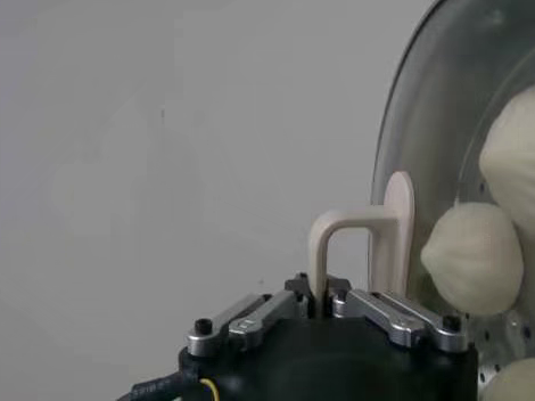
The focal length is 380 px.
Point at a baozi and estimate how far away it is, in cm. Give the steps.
Location: (470, 253)
Edges: (448, 210), (504, 310)
Size in the image = √((504 - 448)² + (310 - 210)²) = 115 px
Actual size ≈ 7.3 cm
Distance = focal length × actual size / size in the image = 380 × 7.3 / 115 = 24.1 cm
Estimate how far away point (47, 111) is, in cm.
48.6
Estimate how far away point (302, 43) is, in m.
0.500
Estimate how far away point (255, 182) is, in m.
0.512
